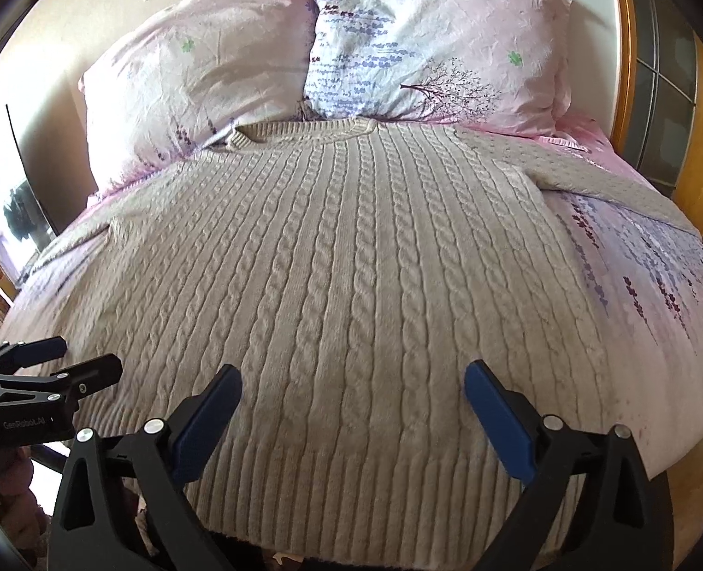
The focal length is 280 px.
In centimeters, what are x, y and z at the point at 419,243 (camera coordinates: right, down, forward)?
(4.1, -2.5, 16.8)

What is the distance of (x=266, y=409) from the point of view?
107 millimetres

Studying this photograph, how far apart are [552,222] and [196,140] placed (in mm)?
491

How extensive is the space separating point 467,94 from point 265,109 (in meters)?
0.29

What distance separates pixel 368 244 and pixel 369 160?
0.14 m

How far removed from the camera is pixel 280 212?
213 millimetres

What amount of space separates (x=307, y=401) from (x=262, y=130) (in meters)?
0.40

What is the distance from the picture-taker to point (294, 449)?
9.5 centimetres

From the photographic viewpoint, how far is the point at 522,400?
73mm

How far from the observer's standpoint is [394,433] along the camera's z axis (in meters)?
0.10

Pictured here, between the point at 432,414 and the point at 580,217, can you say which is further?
the point at 580,217

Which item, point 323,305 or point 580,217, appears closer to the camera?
point 323,305

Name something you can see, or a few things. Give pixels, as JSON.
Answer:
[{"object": "beige cable-knit sweater", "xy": [355, 262]}]

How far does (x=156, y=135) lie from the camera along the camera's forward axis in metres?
0.34

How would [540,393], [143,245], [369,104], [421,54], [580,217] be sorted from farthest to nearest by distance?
[369,104] → [421,54] → [143,245] → [580,217] → [540,393]

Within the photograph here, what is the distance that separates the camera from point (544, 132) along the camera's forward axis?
31.9cm

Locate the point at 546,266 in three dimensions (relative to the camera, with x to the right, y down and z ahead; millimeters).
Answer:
(118, -11, 143)

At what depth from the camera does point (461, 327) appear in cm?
12.3
